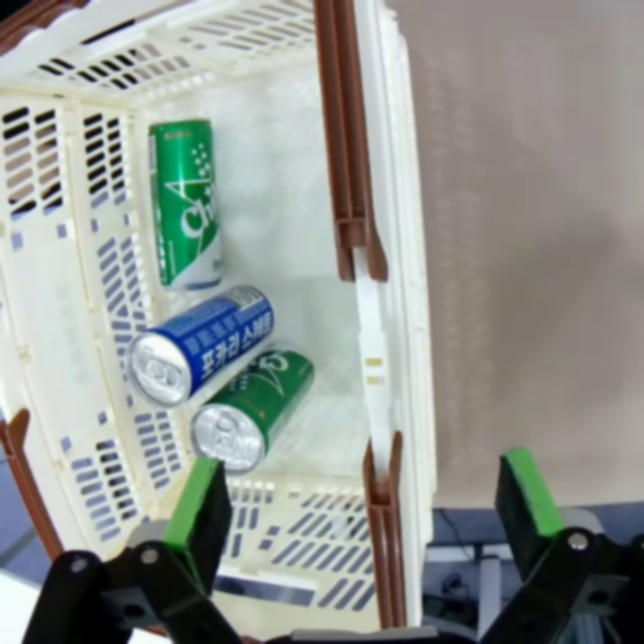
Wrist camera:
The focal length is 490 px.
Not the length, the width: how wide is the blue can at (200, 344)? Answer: ~4.9 cm.
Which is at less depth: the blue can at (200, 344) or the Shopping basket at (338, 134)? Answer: The Shopping basket.
